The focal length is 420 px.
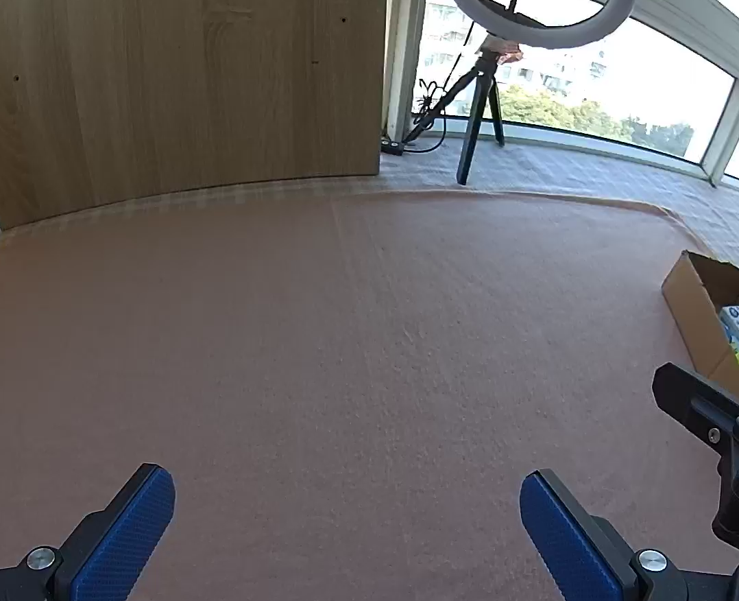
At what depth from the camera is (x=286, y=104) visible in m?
0.467

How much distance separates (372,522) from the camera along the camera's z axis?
24.5cm

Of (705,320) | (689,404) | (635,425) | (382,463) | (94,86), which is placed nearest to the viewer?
(689,404)

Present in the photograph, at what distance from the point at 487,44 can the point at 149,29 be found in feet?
1.386

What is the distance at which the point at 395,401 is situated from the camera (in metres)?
0.311

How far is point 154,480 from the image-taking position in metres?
0.089

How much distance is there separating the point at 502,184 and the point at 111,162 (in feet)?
1.733

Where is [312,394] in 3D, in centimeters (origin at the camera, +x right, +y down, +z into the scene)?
(-4.3, 7.0, 30.8)

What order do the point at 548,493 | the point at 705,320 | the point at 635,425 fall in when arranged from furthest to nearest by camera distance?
the point at 705,320 → the point at 635,425 → the point at 548,493

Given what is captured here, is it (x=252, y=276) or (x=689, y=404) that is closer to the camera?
(x=689, y=404)

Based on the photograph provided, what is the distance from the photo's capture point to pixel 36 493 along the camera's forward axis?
21.7 cm

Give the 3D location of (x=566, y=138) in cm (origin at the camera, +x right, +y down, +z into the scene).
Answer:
(38.7, -32.4, 72.3)

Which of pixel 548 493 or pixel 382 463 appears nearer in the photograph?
pixel 548 493

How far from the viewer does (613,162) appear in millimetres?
734

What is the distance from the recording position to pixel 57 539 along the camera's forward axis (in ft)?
0.651

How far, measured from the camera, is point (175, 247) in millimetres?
417

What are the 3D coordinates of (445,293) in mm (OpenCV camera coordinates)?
(73, -7, 398)

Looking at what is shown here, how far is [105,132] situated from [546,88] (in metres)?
0.725

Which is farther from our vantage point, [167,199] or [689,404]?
[167,199]

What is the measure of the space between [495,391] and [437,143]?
1.505ft

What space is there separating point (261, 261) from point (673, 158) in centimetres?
101.2

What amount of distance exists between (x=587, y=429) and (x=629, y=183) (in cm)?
58.7

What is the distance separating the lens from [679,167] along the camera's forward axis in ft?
2.627
